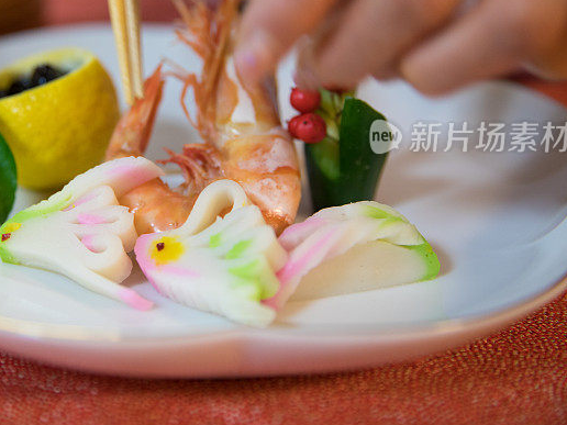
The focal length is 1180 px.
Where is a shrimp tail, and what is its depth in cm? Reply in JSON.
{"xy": [137, 120], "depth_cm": 40.2}
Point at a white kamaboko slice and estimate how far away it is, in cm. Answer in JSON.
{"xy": [353, 253], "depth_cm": 34.1}
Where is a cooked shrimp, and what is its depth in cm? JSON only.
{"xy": [219, 127], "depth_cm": 40.7}
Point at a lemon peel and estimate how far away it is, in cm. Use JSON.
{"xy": [36, 114], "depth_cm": 40.7}
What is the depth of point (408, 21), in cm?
31.6
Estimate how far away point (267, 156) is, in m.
0.383
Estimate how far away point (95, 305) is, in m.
0.341
